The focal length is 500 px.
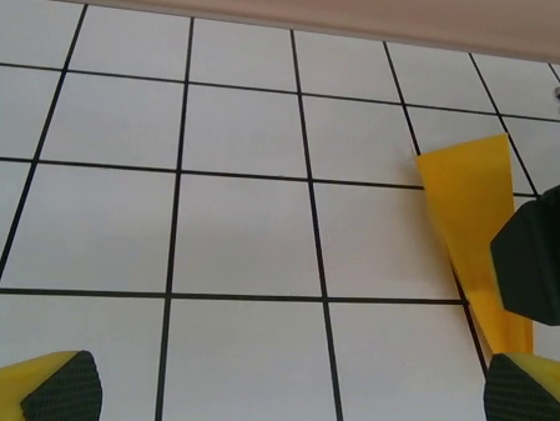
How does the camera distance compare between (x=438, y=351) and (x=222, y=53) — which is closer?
(x=438, y=351)

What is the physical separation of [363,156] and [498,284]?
0.171 meters

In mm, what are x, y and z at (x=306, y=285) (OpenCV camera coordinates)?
(17, 49, 326)

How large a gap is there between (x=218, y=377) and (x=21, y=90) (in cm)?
27.2

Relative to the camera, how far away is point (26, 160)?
34.6 cm

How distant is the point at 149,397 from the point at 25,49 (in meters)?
0.312

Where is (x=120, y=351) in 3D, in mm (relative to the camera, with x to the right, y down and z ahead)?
(-90, 79, 280)

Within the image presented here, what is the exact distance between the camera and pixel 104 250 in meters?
0.315

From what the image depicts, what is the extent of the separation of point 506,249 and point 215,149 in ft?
0.726

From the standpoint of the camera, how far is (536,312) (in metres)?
0.238

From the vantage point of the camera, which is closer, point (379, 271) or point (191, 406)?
point (191, 406)

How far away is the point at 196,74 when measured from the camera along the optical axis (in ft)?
1.414

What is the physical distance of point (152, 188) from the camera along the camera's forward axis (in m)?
0.352

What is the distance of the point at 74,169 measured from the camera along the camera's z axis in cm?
34.9

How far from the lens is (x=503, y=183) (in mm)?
368

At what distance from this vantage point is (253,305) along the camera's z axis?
0.312 m

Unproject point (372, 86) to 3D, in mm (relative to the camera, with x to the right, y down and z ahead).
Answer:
(88, -117, 464)

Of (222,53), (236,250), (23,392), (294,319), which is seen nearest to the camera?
(23,392)

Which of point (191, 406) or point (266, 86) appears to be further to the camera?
point (266, 86)

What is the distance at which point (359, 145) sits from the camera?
415 millimetres

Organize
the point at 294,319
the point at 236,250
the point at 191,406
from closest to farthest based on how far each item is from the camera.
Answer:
the point at 191,406 < the point at 294,319 < the point at 236,250

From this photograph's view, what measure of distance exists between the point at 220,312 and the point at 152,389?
5.8 cm

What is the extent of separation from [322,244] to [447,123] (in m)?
0.193
